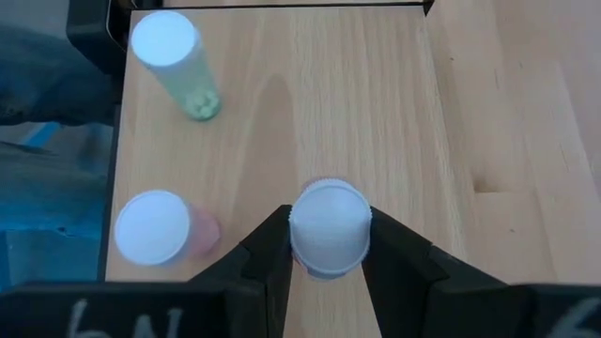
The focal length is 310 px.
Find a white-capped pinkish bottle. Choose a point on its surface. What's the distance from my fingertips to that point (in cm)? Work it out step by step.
Where the fingertips would meet: pixel (329, 220), depth ≈ 10.9 cm
White-capped pinkish bottle: pixel (329, 230), depth ≈ 9.0 cm
Forward = object depth - fingertip depth = 9.0 - 10.9 = -1.9 cm
Right of the fingertips ≈ -0.2 cm
Down from the fingertips ≈ 0.0 cm
Total distance = √(forward² + right² + down²) = √((-1.9)² + (-0.2)² + 0.0²) = 1.9 cm
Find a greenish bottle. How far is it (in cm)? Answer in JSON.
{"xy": [176, 58], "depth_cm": 12.2}
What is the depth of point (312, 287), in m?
0.163
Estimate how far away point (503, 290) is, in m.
0.043
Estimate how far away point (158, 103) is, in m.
0.184
